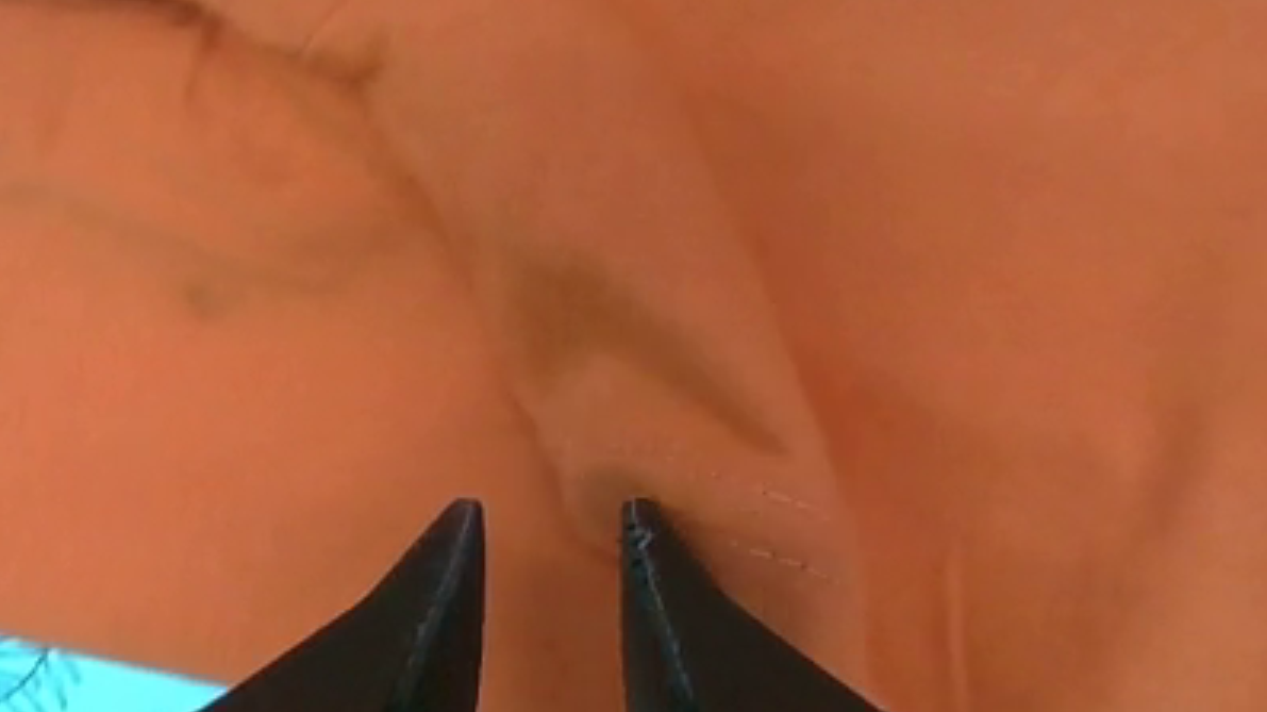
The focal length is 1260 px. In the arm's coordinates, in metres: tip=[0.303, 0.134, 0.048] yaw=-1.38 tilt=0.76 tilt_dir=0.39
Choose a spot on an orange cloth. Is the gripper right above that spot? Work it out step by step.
Orange cloth: at (917, 84)
Where the gripper would land: (571, 500)
Offset right in the picture: about 0.043 m
Offset up in the picture: about 0.053 m
Picture right, in the arm's axes = (cos(yaw), sin(yaw)) = (cos(-1.38), sin(-1.38)) = (0.190, -0.982)
Picture up, in the arm's axes = (-sin(yaw), cos(yaw)) = (0.982, 0.190)
Move = offset right * picture right + offset up * picture up = 0.043 * (0.190, -0.982) + 0.053 * (0.982, 0.190) = (0.060, -0.032) m
Goal = tip + move = (0.303, 0.134) + (0.060, -0.032) = (0.363, 0.102) m
Distance to move = sqrt(0.060^2 + (-0.032)^2) = 0.068 m
Lined up (within 0.02 m)? 0.068 >= 0.02, so no
